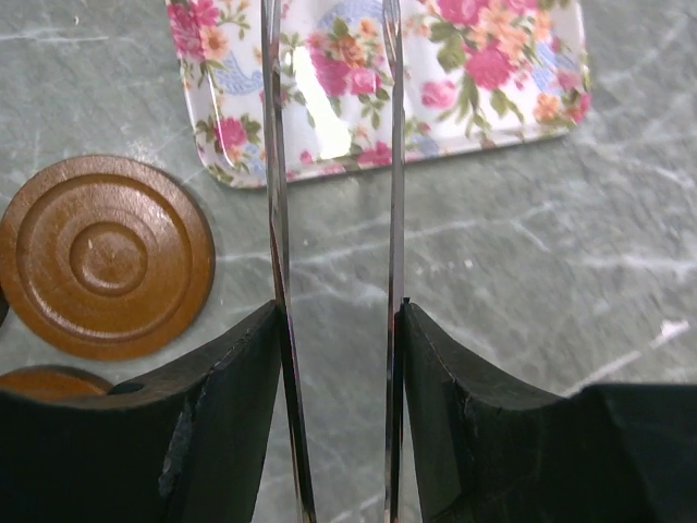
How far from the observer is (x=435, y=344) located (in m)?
0.101

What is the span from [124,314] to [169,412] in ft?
0.642

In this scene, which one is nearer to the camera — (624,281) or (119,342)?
(119,342)

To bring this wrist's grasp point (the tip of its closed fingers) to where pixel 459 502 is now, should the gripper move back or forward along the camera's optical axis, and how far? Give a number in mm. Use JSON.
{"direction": "back", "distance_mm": 78}

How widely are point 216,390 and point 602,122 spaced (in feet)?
0.863

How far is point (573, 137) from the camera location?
249 mm

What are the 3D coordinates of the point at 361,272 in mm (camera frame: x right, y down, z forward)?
(3, 8, 246)

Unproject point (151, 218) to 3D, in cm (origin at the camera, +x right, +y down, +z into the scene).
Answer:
(-10.9, -2.2, 22.6)

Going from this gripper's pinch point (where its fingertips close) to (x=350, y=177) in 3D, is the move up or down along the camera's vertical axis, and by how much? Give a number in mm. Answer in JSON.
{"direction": "up", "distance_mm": 65}

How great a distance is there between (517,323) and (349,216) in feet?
0.390

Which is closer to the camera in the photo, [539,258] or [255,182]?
[255,182]

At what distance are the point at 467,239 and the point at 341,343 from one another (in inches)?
3.75

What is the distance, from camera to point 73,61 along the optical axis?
0.227 m

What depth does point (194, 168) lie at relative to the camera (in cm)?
23.6

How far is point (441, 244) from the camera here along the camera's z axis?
0.815 ft

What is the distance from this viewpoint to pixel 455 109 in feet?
0.787

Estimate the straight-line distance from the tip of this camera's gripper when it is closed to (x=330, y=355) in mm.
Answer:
107

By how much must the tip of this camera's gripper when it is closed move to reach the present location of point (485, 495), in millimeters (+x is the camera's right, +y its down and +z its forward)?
(23, 15, -89)

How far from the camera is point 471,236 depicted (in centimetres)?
24.9

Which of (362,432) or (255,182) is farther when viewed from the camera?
(362,432)

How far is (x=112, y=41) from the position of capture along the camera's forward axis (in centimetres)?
22.8

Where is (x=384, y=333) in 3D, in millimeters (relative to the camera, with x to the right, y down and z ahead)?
(17, 44, 250)

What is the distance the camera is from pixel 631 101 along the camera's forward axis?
0.820 ft

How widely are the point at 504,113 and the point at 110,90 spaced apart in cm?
21.8
